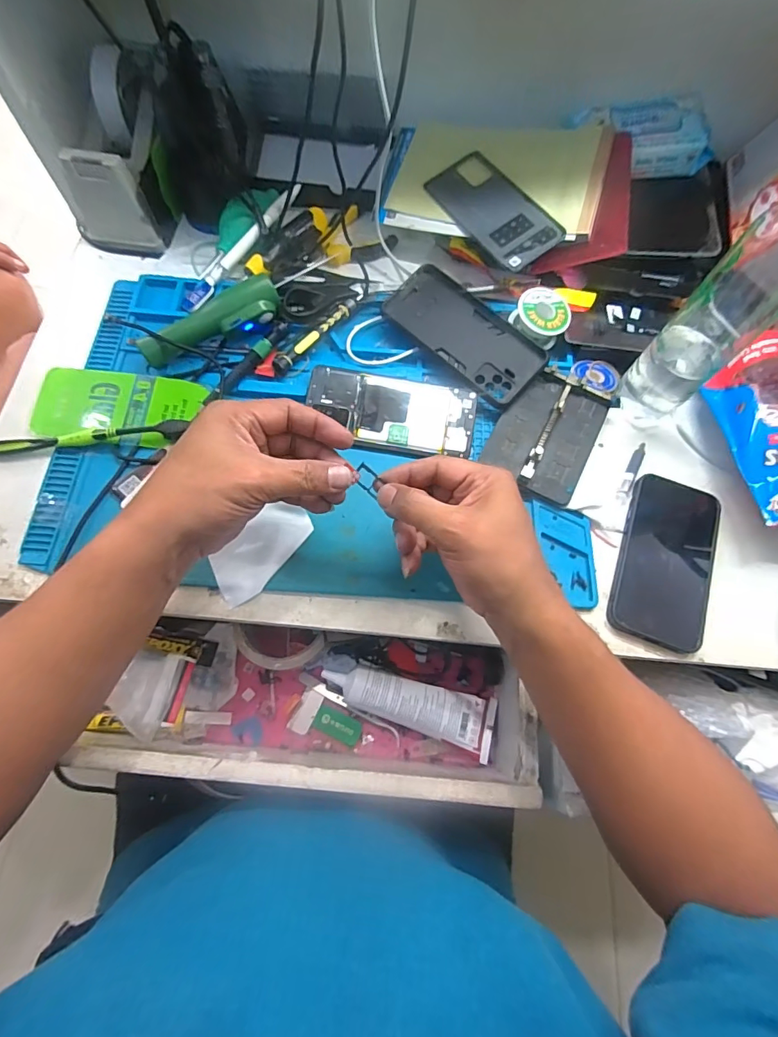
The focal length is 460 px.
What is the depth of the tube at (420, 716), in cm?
41.8
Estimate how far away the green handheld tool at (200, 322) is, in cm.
42.4
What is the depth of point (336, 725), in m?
0.427
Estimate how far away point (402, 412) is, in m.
0.420
